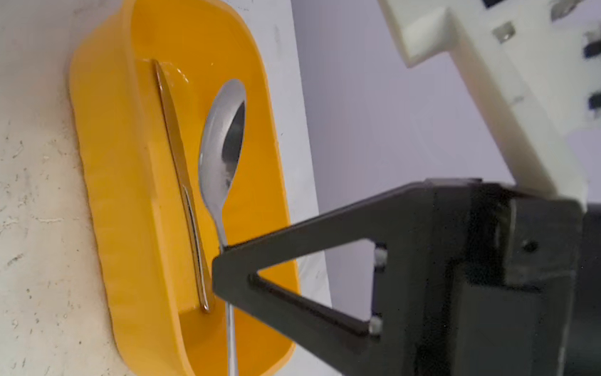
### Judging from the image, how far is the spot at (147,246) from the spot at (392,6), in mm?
155mm.

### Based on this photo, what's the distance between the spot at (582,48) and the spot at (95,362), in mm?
255mm.

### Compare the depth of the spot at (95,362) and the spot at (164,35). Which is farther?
The spot at (164,35).

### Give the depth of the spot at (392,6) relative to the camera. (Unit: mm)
166mm.

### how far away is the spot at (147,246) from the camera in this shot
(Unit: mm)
250mm.

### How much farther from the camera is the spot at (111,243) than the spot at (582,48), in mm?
96mm.

